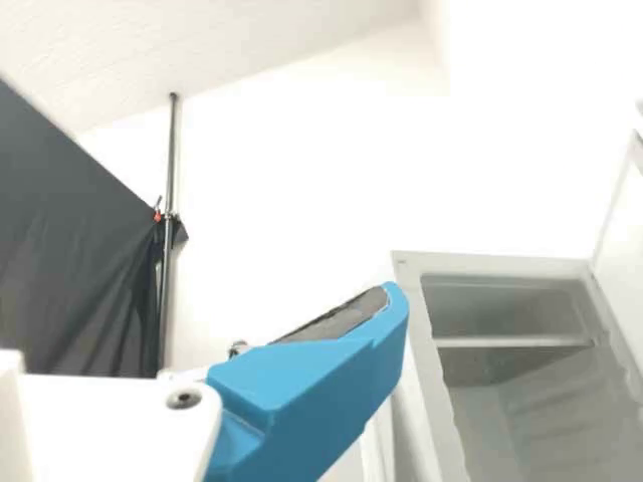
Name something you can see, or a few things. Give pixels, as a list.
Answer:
- slim upright pole (171, 152)
- black curtain (71, 252)

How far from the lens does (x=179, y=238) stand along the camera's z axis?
710mm
